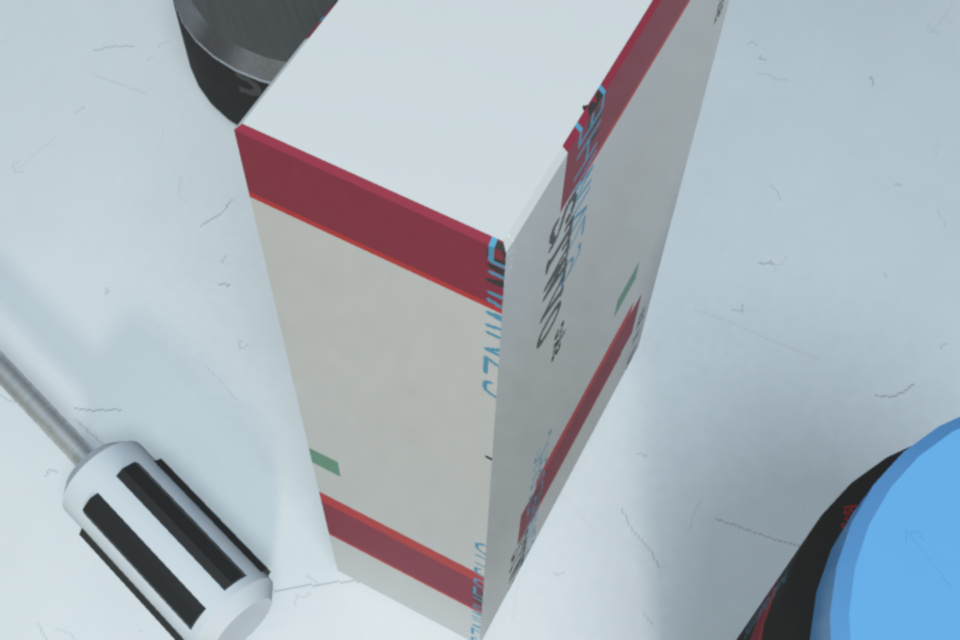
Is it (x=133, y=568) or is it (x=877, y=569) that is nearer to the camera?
(x=877, y=569)

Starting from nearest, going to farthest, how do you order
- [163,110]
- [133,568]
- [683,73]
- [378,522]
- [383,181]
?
[383,181]
[683,73]
[378,522]
[133,568]
[163,110]

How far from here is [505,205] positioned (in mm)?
150

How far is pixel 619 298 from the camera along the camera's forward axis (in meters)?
0.255

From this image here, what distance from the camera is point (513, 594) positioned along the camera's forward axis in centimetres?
29.6

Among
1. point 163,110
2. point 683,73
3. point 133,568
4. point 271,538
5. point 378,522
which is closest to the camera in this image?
point 683,73

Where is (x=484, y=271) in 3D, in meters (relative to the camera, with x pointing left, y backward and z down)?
(-0.001, -0.153, -0.006)

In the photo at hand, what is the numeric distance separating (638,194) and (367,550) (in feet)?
0.330

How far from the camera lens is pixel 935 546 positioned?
0.175 m

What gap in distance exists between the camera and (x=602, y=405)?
0.309m

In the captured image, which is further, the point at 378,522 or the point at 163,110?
the point at 163,110

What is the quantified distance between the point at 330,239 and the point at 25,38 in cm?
24.6

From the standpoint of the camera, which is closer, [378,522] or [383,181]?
[383,181]

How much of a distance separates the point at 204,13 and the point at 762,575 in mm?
196

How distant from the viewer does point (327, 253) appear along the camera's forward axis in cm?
17.0

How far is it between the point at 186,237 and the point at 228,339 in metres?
0.033

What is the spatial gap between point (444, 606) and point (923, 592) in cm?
12.7

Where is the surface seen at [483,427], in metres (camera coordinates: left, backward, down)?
(-0.001, -0.191, 0.016)

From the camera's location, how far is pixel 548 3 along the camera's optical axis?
0.165 m

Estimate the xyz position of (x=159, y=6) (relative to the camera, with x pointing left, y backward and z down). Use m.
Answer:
(0.094, -0.381, -0.092)

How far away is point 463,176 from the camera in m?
0.152

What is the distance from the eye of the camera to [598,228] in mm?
198

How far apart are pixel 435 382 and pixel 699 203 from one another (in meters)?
0.181
